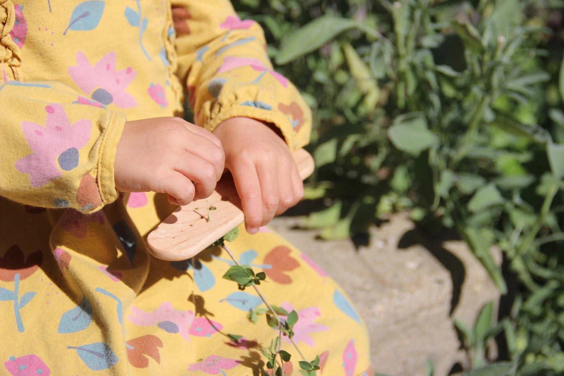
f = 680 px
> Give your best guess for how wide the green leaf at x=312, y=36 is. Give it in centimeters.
2.6 centimeters
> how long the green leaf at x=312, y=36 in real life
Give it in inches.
3.4 inches
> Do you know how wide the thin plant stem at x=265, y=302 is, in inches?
0.1 inches
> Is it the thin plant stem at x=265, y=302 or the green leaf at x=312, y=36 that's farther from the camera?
The green leaf
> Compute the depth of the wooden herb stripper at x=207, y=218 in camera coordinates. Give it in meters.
0.440 meters
